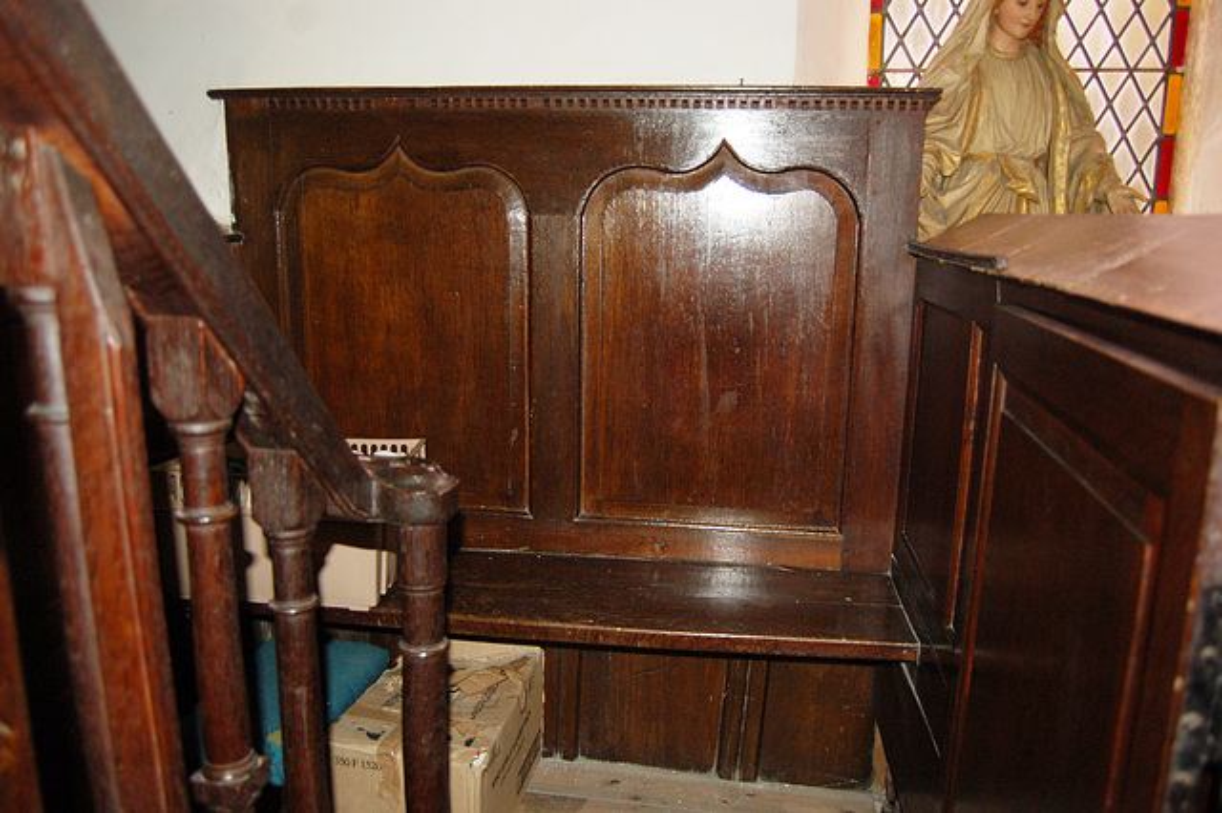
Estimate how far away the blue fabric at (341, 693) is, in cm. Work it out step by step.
Opposite edges: (387, 651), (270, 781)
Physical size ≈ 38.2 cm
Size in the image = √((387 − 270)² + (781 − 651)²) = 175 px
Focal length ≈ 860 px
Depth = focal length × physical size / size in the image = 860 × 38.2 / 175 = 187.7 cm
